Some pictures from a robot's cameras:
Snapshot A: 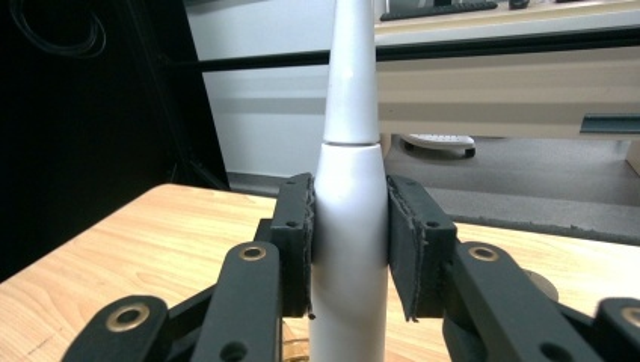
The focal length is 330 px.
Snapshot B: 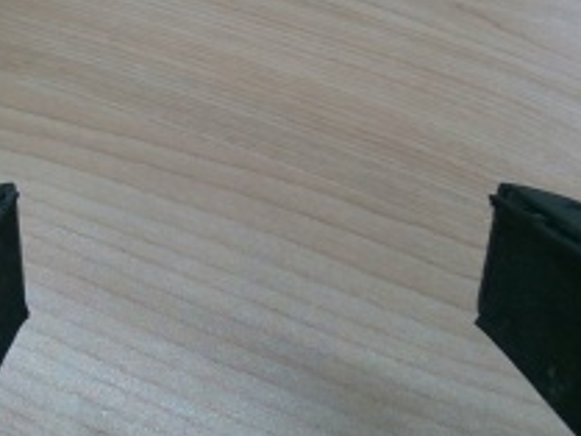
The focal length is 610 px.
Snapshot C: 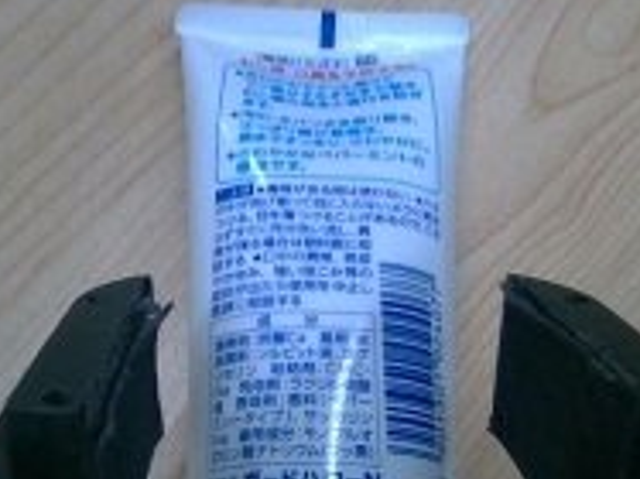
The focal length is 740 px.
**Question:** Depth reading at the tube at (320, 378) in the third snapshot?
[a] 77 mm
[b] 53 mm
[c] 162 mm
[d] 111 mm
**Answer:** [d] 111 mm

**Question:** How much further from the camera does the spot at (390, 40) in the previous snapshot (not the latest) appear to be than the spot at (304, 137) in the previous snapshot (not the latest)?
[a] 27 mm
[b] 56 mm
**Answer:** [a] 27 mm

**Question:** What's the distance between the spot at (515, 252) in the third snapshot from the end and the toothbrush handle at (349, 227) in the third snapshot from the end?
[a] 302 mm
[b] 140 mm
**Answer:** [a] 302 mm

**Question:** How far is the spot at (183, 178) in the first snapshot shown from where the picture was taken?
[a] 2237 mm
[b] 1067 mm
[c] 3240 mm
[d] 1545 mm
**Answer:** [d] 1545 mm

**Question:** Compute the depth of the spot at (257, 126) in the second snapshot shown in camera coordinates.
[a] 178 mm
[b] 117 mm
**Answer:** [a] 178 mm

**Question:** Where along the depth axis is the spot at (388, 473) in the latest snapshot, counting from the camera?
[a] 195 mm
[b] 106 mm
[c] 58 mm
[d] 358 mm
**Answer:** [b] 106 mm

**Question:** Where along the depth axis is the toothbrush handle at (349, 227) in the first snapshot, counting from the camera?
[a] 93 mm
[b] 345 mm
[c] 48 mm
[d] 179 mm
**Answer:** [a] 93 mm

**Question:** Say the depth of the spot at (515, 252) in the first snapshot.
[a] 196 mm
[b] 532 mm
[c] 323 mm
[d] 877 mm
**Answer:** [c] 323 mm

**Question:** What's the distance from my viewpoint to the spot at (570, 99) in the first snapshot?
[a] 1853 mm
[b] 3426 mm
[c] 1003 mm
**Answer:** [c] 1003 mm

